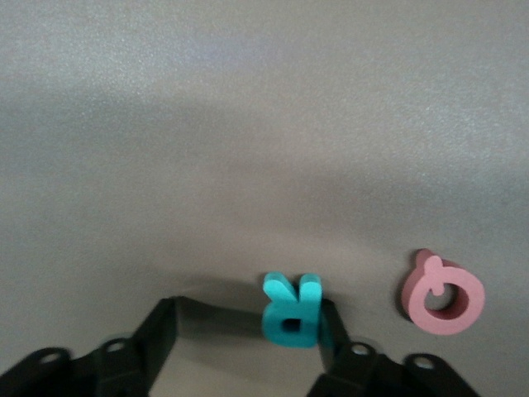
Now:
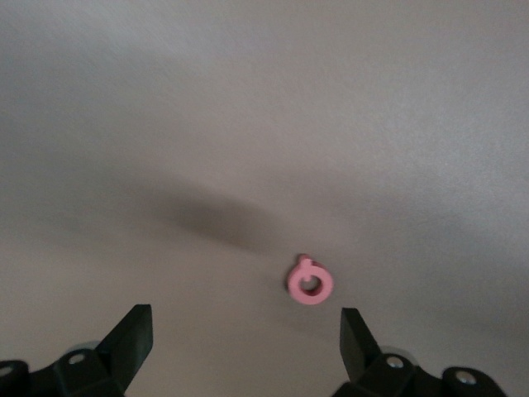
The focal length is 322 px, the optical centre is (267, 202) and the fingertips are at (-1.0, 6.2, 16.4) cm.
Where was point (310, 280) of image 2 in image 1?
[443, 293]
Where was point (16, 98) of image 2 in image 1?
out of view
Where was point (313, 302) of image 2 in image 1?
[455, 329]
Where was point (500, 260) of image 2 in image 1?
out of view
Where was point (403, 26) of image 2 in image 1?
out of view
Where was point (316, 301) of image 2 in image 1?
[461, 327]
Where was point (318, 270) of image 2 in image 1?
[454, 274]
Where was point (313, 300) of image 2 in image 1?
[455, 326]
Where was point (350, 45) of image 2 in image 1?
out of view
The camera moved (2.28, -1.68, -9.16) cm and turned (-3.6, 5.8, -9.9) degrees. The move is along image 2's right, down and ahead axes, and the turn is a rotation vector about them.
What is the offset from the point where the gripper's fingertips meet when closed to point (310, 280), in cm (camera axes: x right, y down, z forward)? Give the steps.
Match in image 1: (443, 293)
Lens distortion: small
With the camera's turn undone = (443, 293) rotated by (3.6, -5.8, 9.9) degrees = (385, 292)
Disparity in x = 385 − 310 = 75 px
Pixels from centre = 385 − 267 = 118 px
Depth = (focal length × move right − pixels from centre × move ahead) / disparity = (322 × 2.28 − 118 × (-9.16)) / 75 = (734.16 − (-1080.88)) / 75 = 1815.04 / 75 = 24.2 cm
Right of the camera = (x − centre x) × depth / focal length = (310 − 267) × 24.2 / 322 = 3.2 cm
Down from the camera = (y − centre y) × depth / focal length = (280 − 202) × 24.2 / 322 = 5.9 cm
Offset = (right, down, depth) − fingertips = (3.2, 5.9, 24.2) − (-1.0, 6.2, 16.4) = (4.2, -0.3, 7.8) cm
Between the fingers? no
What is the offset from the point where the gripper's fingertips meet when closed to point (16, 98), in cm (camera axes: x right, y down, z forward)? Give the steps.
Match in image 1: out of view, so can't triangulate
Estimated depth ≈ 21.0 cm
Right of the camera ≈ -16.6 cm
Down from the camera ≈ -6.8 cm
Offset = (right, down, depth) − fingertips = (-16.6, -6.8, 21.0) − (-1.0, 6.2, 16.4) = (-15.6, -13.0, 4.6) cm
Between the fingers? no
